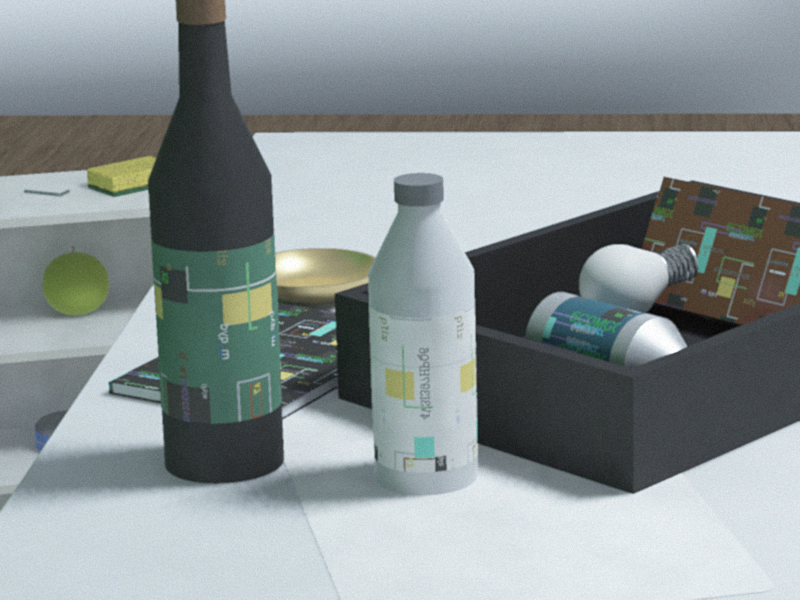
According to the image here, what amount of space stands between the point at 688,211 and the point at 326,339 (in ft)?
0.917

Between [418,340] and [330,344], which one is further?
[330,344]

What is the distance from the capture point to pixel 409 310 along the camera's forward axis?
146.0cm

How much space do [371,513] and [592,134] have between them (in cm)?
95.4

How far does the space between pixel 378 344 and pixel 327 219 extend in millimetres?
625

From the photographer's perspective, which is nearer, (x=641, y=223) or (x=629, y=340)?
(x=629, y=340)

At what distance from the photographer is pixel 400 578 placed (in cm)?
137.9

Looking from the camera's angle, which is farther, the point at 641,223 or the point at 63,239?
the point at 63,239

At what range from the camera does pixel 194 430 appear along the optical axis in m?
1.515

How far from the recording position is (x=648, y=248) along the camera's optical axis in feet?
5.909

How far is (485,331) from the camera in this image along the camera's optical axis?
155.5 cm

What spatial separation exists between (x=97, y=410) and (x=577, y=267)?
376 mm

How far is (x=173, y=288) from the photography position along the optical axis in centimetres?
149.2

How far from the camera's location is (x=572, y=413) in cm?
150.8

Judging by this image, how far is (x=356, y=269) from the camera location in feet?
6.276

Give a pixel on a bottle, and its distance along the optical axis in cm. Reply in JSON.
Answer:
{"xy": [422, 348], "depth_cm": 146.6}

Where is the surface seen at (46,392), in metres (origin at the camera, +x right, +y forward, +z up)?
(-0.455, 3.159, -0.119)

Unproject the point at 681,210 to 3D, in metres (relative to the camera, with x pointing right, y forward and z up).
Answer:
(0.205, 1.789, 0.065)
